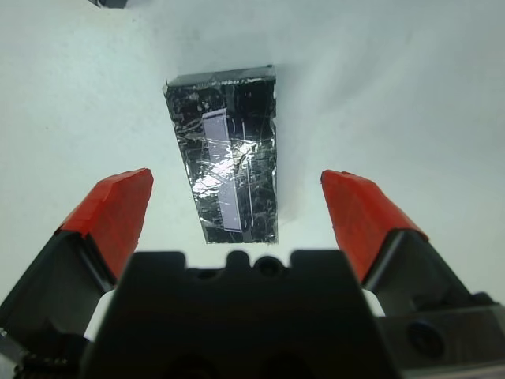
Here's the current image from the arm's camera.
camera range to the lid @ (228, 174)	15.4 cm
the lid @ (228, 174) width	5.9 cm
